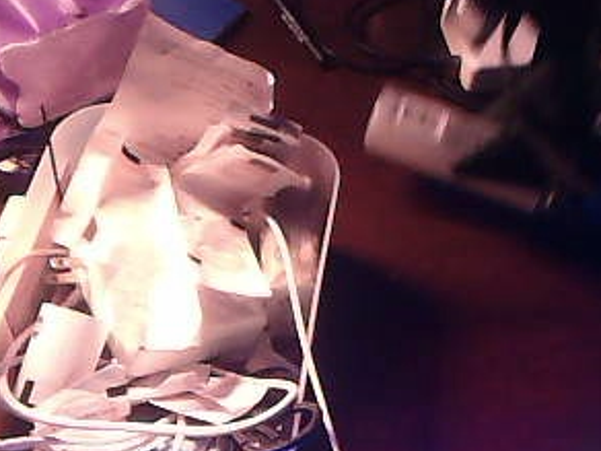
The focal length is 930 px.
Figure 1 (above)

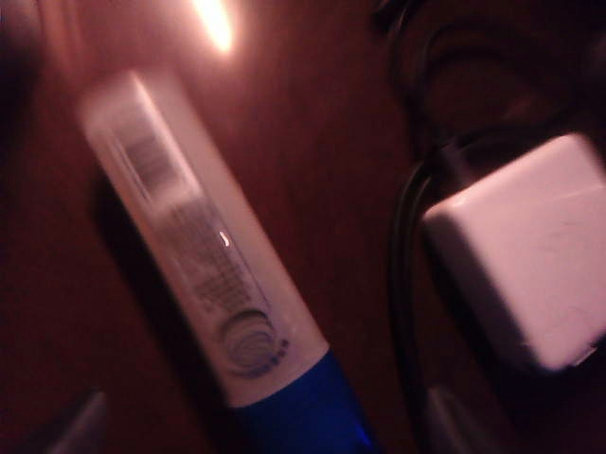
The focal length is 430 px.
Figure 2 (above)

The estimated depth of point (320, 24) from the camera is 20.6 centimetres.
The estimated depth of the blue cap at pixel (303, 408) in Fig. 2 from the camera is 13.4 centimetres.
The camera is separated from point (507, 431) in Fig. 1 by 49.2 centimetres.
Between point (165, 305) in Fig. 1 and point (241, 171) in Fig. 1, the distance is 8.2 centimetres.
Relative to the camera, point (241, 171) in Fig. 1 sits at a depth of 48.0 centimetres.
